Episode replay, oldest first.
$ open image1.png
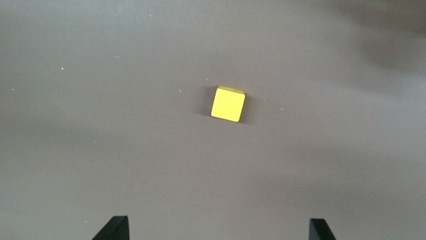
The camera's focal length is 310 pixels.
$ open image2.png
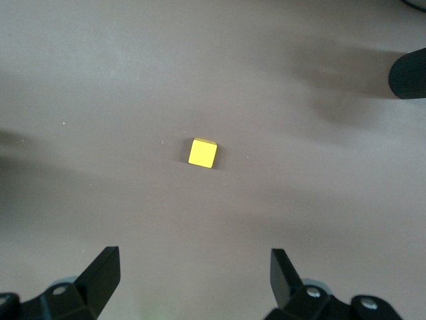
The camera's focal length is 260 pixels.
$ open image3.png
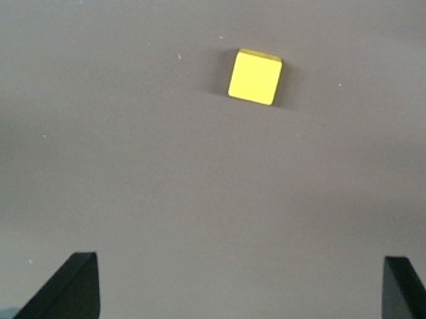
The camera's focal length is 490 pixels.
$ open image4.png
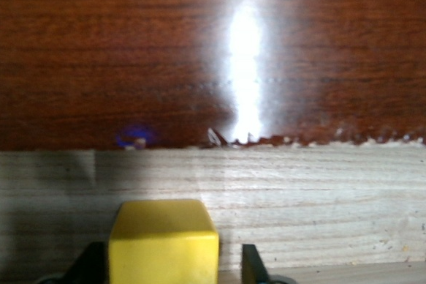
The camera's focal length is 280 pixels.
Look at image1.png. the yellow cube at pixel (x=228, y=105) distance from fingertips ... 0.37 m
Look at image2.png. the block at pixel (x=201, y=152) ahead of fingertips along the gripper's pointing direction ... 0.37 m
